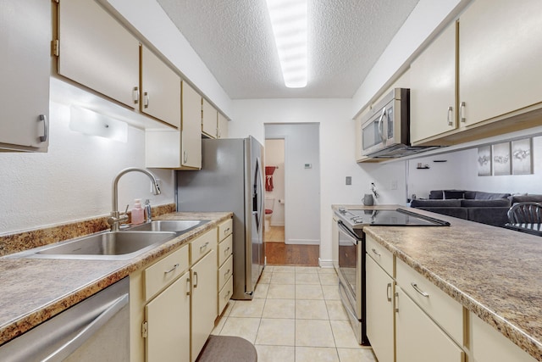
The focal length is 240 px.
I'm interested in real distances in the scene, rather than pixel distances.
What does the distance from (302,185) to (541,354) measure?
13.3ft

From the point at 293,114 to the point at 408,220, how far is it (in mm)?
2068

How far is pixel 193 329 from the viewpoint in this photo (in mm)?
1432

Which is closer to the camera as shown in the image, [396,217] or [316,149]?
[396,217]

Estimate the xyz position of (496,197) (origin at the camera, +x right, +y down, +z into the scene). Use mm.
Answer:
(1461, 110, 1528)

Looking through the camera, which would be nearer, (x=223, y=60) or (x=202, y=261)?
(x=202, y=261)

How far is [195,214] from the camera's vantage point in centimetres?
222

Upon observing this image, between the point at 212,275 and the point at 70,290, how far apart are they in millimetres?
1204

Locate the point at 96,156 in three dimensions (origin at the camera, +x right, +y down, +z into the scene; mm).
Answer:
(-1096, -155, 1487)

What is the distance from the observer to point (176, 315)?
1239mm

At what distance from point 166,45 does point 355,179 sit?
8.66 feet

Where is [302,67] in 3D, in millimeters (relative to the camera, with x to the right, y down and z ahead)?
(319, -1141, 2375)

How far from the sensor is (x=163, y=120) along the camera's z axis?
1667 millimetres

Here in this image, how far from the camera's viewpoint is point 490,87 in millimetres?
1007

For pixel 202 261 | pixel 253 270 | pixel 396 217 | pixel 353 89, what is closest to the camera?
pixel 202 261

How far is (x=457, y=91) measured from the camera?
3.99 ft

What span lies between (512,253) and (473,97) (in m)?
0.71

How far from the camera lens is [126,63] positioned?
1.28 meters

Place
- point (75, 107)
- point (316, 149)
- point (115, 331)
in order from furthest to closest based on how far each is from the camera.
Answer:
point (316, 149) > point (75, 107) > point (115, 331)

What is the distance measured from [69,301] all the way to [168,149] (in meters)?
1.47

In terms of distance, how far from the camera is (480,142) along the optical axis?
1520 mm

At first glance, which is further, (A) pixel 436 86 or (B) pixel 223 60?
(B) pixel 223 60

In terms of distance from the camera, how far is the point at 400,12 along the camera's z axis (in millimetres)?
1652
